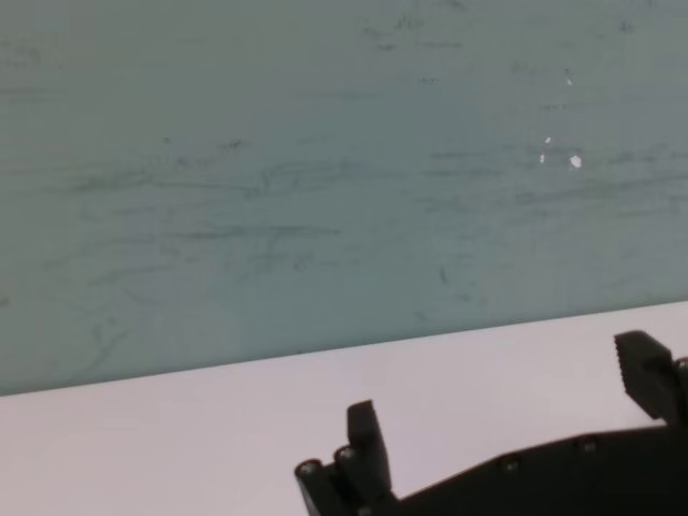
Question: How far into the scene is the spot at pixel 23,436, counting from the camera?
a. 0.64 meters b. 0.97 meters c. 0.42 meters
Answer: c

Question: Let me know the depth of the spot at pixel 390,27.
a. 0.86 meters b. 0.12 meters c. 0.23 meters d. 0.45 meters
Answer: d

Question: How far is the spot at pixel 23,436 away from the spot at pixel 106,128?
a. 0.36 meters b. 0.12 meters c. 0.62 meters d. 0.21 meters
Answer: d

